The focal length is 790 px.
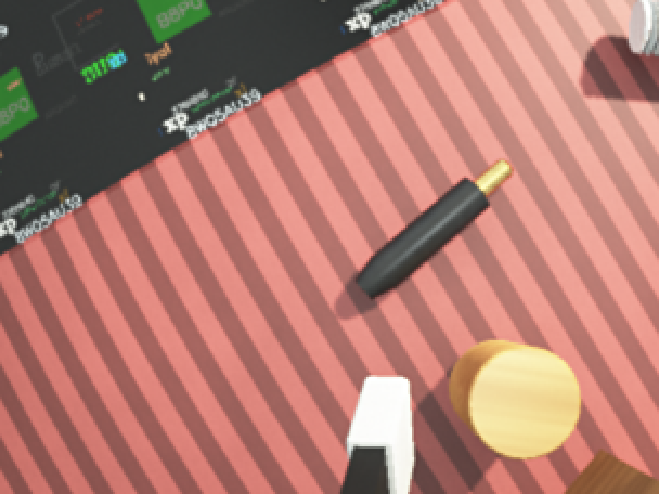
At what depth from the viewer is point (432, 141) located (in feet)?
0.68

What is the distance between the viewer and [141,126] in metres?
1.18

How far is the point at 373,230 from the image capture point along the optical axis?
205 millimetres

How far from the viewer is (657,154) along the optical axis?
8.03 inches

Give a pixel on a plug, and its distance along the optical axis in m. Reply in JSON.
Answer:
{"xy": [430, 230], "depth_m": 0.194}

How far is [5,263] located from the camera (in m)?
0.21

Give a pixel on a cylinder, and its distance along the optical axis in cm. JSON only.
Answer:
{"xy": [514, 397], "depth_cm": 16.4}

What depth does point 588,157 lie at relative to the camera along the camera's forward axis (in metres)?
0.20

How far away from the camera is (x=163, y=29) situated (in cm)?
118.9

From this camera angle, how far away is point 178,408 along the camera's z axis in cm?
20.4
